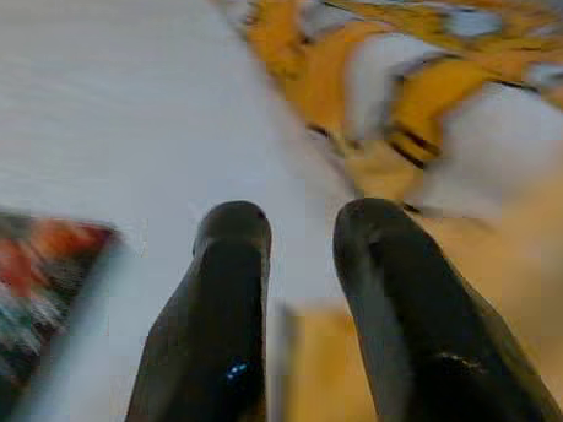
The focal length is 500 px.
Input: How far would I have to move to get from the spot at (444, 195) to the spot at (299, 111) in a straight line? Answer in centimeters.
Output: About 22.7 centimeters.
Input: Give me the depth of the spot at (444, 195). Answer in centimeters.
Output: It's about 29.4 centimeters away.
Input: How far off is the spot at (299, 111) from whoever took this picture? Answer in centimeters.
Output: That's 48.7 centimeters.
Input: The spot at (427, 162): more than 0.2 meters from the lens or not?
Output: yep
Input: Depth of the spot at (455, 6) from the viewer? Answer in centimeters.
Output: Estimated at 83.6 centimeters.
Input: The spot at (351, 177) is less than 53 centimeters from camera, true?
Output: yep
